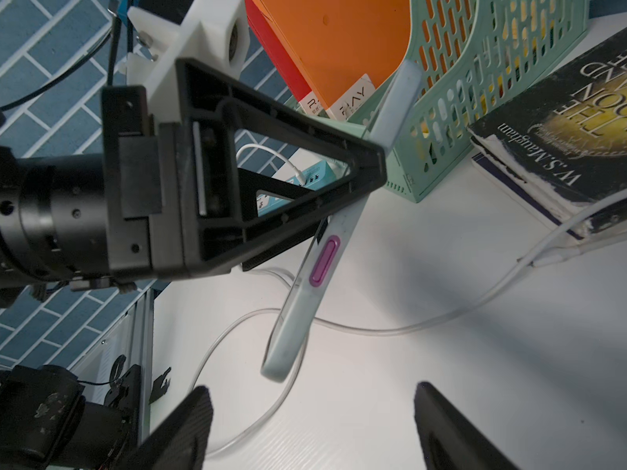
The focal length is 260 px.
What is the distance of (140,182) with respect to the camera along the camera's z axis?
90 mm

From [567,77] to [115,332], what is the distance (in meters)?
0.771

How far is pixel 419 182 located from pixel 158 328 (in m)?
0.470

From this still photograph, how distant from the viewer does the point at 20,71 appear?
38.9 centimetres

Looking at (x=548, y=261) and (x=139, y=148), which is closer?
(x=139, y=148)

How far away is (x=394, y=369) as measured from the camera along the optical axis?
0.687 ft

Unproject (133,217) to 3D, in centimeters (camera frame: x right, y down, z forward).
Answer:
(-6.2, -0.5, 8.8)

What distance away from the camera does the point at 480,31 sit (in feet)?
0.810

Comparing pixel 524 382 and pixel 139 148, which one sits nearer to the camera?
pixel 139 148

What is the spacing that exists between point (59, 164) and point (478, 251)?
11.03 inches

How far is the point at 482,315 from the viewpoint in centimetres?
20.0

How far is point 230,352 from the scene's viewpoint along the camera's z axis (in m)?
0.322

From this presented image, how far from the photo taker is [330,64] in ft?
1.053

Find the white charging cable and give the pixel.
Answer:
(393, 329)

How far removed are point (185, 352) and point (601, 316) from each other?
43.0cm

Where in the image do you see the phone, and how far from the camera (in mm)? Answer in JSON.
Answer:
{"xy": [317, 284], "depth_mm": 117}

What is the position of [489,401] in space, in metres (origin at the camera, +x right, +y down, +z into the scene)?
(0.111, 0.099, 0.169)

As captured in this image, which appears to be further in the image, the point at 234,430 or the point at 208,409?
the point at 234,430

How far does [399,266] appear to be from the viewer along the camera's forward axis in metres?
0.264
